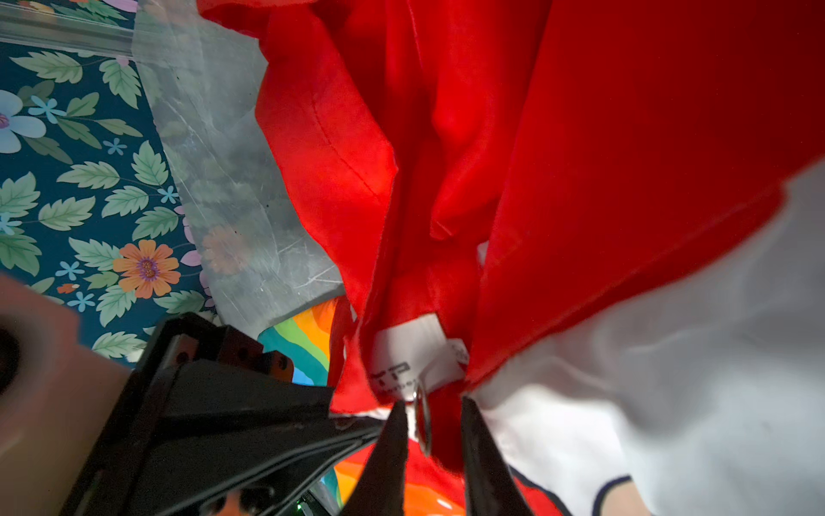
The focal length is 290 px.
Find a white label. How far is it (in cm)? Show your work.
Position in the image: (414, 353)
Edge pixels: (369, 374), (454, 344)
Span in pixels = √((454 - 369)² + (374 - 344)²) = 90 px
Actual span ≈ 2.9 cm
Depth = focal length × actual span / span in pixels = 290 × 2.9 / 90 = 9.3 cm
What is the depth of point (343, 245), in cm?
11.4
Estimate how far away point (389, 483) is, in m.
0.067
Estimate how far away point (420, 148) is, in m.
0.107
